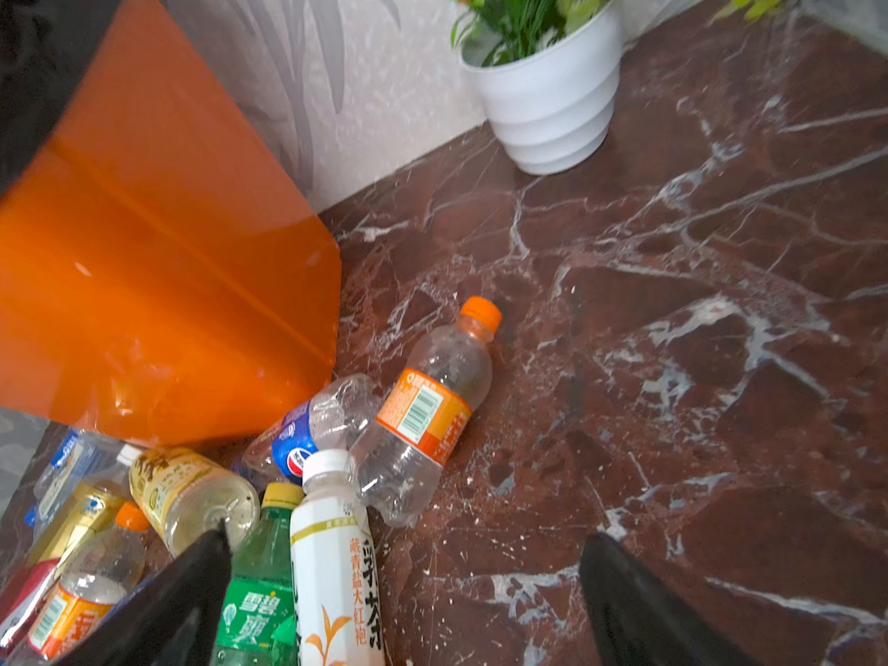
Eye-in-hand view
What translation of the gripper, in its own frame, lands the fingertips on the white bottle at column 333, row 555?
Left 1.5 in / down 5.2 in / forward 3.5 in
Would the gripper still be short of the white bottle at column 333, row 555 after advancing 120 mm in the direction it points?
No
